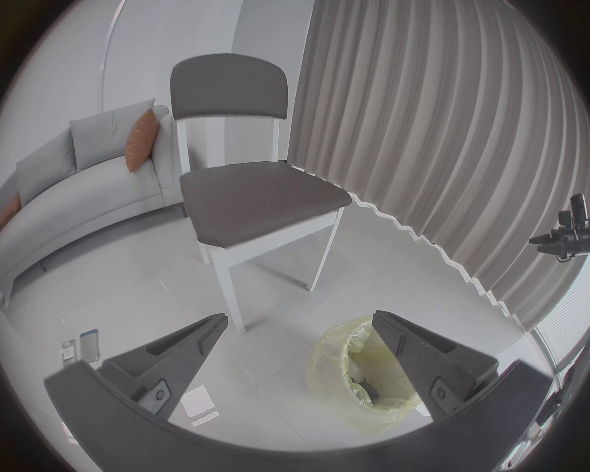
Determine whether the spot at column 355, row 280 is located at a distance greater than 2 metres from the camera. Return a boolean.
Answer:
false
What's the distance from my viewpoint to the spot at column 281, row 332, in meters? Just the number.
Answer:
0.516
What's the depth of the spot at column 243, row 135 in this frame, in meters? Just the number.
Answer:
1.523
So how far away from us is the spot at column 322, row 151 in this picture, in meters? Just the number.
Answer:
1.648
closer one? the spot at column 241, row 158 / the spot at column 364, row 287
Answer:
spot at column 364, row 287
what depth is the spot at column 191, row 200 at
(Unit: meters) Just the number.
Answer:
0.281
